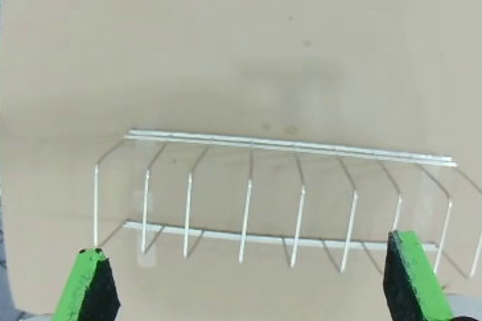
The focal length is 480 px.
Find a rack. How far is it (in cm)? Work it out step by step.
Position in the image: (194, 189)
Opposite edges: (286, 258), (296, 141)
Span in pixels = √((296 - 286)² + (258 - 141)²) = 117 px
True span ≈ 11.2 cm
Distance from the camera = focal length · true span / span in pixels = 480 · 11.2 / 117 = 45.9 cm
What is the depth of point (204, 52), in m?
0.413
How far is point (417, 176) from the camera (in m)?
0.428
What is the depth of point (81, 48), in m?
0.412
